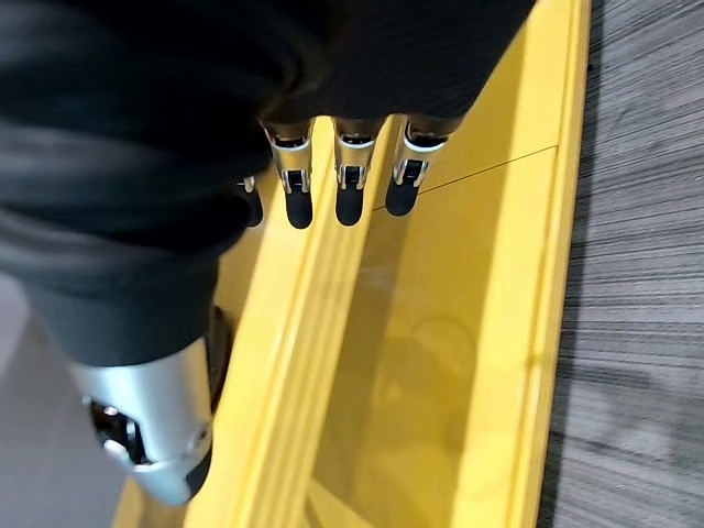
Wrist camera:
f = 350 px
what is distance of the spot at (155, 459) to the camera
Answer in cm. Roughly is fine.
7 centimeters.
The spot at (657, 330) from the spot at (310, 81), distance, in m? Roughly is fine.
0.57 meters.
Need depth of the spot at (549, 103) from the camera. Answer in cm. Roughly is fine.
47 centimeters.
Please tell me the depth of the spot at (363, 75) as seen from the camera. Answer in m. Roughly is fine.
0.07 meters.
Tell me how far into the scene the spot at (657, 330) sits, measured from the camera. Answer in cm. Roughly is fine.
44 centimeters.
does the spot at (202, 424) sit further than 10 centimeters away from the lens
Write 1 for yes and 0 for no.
0
